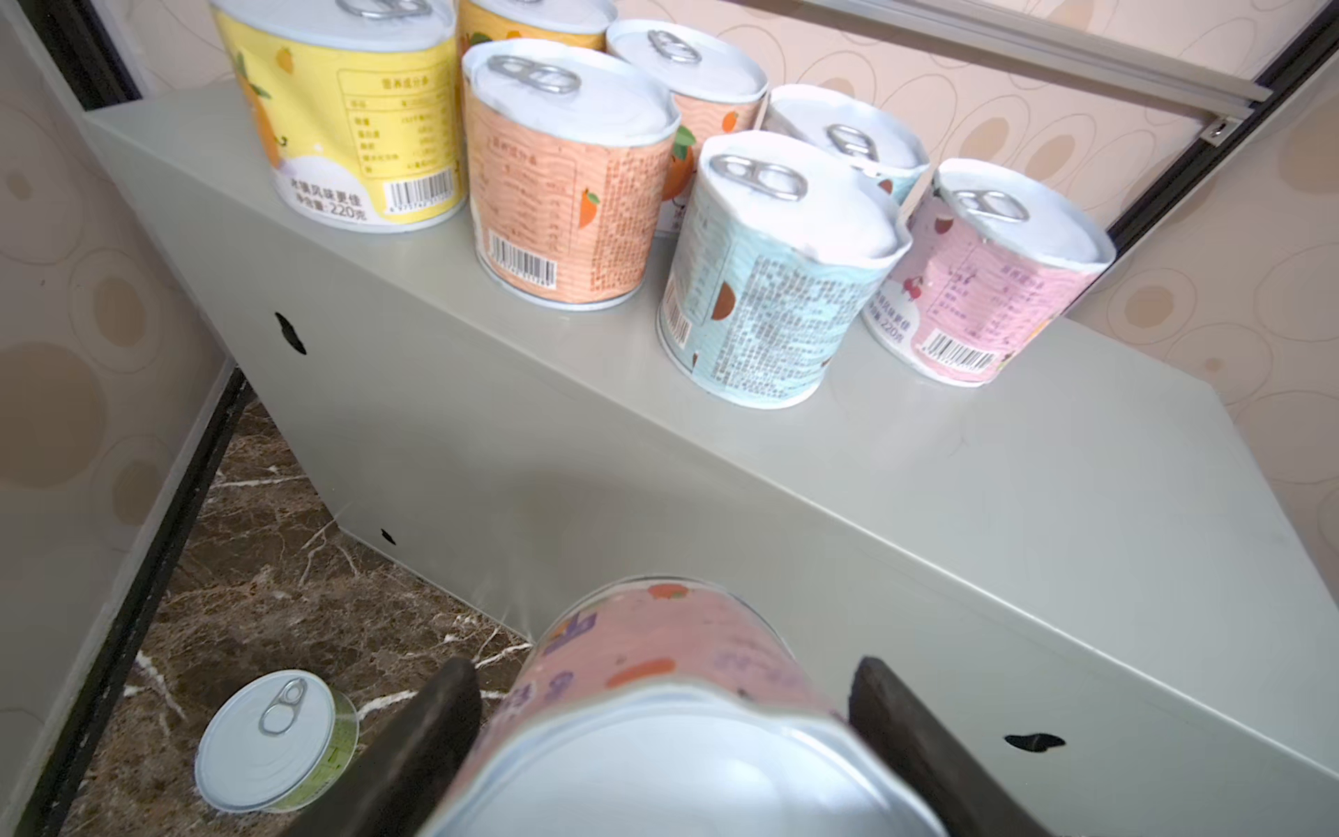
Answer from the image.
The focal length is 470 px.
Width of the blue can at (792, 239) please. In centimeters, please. 6.2 cm.
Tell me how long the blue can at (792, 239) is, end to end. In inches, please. 3.7 in.
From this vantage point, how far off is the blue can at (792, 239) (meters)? 0.133 m.
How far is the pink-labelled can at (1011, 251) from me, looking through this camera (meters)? 0.172 m.
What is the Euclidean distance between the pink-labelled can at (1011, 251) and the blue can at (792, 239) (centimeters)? 10.0 cm.
